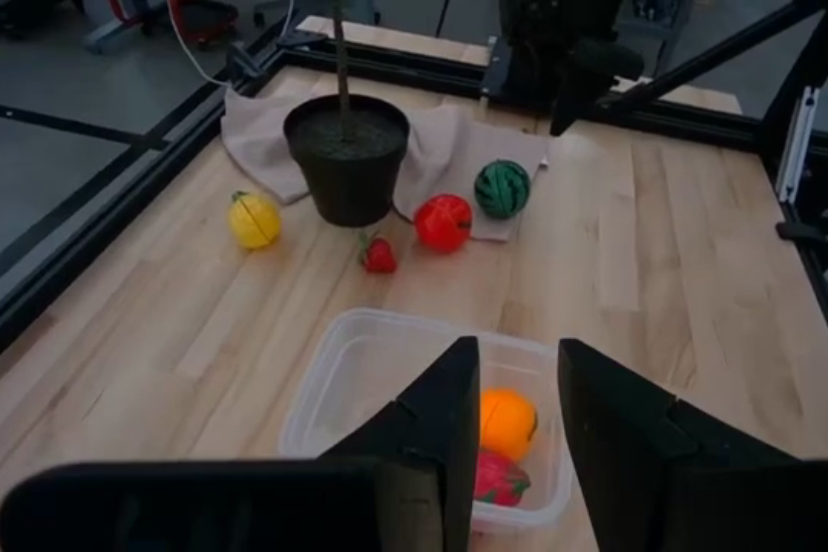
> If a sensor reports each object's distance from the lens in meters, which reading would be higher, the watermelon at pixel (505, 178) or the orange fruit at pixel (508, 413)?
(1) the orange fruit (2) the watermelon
(2)
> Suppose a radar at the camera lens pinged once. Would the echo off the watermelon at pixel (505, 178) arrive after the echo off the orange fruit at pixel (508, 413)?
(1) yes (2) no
(1)
